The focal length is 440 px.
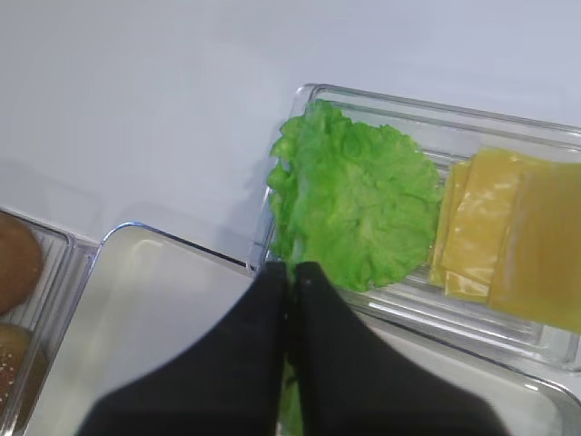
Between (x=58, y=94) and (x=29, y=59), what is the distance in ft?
0.201

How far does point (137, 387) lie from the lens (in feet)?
0.196

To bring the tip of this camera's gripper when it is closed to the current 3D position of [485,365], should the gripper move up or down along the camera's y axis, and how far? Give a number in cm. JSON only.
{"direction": "down", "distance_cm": 8.0}

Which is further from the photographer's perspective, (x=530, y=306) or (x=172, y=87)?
(x=172, y=87)

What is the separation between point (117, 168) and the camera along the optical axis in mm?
409

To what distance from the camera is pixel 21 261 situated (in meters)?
0.379

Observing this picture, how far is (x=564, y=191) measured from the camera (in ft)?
0.857

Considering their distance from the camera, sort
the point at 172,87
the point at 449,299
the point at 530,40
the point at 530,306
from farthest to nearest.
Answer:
1. the point at 172,87
2. the point at 530,40
3. the point at 449,299
4. the point at 530,306

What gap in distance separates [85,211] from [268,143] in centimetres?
18.0

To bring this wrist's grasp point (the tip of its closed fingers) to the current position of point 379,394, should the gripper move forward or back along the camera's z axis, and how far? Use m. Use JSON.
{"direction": "back", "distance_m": 0.065}

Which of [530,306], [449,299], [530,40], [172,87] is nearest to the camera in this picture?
[530,306]

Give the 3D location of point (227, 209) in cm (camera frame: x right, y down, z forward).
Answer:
(-5.6, 0.4, 37.4)

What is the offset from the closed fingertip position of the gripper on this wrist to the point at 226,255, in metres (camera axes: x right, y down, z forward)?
(-0.054, 0.017, 0.243)

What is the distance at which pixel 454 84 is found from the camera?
351mm

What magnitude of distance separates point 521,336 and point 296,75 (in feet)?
0.862

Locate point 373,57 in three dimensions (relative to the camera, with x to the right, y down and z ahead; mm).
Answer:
(67, -123, 372)

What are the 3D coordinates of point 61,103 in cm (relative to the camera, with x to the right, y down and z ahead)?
(-22.8, -10.0, 44.0)

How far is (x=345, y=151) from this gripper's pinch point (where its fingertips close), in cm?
18.8

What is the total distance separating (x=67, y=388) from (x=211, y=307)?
0.452 ft

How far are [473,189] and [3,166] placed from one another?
0.431 metres

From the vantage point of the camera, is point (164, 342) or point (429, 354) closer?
point (429, 354)

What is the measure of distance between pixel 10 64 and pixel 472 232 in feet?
1.573

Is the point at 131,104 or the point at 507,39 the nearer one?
the point at 507,39

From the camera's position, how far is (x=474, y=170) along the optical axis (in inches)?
11.38

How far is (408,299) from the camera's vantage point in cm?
30.5

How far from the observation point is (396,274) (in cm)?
29.6

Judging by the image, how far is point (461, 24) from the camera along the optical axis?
361mm
